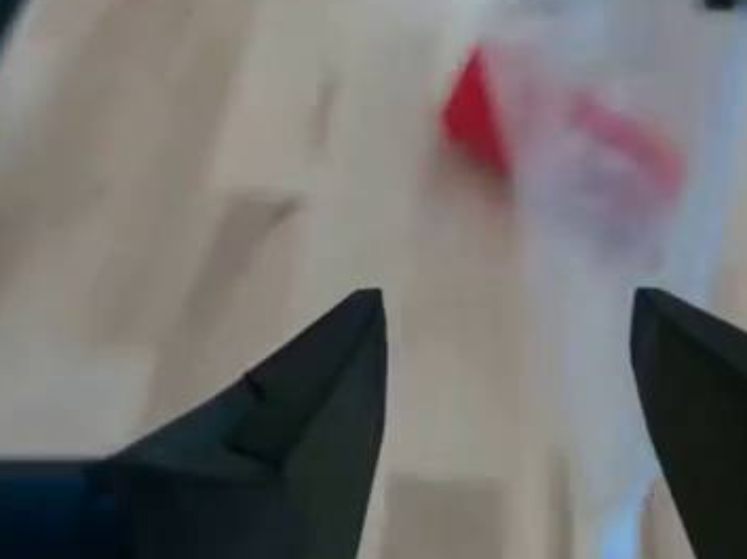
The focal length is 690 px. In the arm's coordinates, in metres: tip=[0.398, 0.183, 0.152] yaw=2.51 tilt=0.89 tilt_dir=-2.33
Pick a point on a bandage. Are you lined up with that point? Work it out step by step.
Bandage: pixel (477, 110)
Going straight down, the gripper lands at: (406, 481)
Error right in the picture ≈ 0.023 m
Error up in the picture ≈ 0.150 m
Picture right, in the arm's axes = (cos(yaw), sin(yaw)) = (cos(2.51), sin(2.51)) = (-0.807, 0.590)
Picture up, in the arm's axes = (-sin(yaw), cos(yaw)) = (-0.590, -0.807)
Move = error right * picture right + error up * picture up = 0.023 * (-0.807, 0.590) + 0.150 * (-0.590, -0.807) = (-0.107, -0.107) m
Target = tip + move = (0.398, 0.183) + (-0.107, -0.107) = (0.291, 0.076) m
Length of the move = sqrt((-0.107)^2 + (-0.107)^2) = 0.151 m
Lined up (within 0.02 m)? 0.151 >= 0.02, so no
